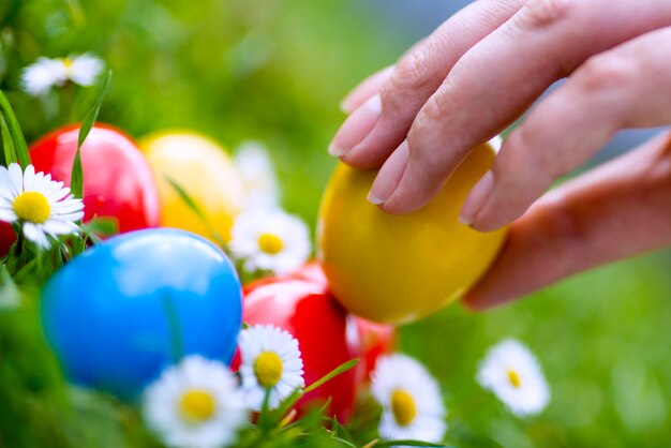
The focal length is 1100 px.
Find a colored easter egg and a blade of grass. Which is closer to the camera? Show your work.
Colored easter egg: pixel (142, 308), depth ≈ 26.3 cm
Blade of grass: pixel (81, 138), depth ≈ 29.8 cm
Depths: 26.3 < 29.8
Answer: colored easter egg
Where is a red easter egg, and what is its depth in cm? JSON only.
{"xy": [311, 336], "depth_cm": 30.9}
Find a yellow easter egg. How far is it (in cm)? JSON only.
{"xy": [403, 245], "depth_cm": 30.9}
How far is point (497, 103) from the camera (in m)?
0.280
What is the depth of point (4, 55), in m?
0.358
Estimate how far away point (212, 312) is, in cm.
27.1
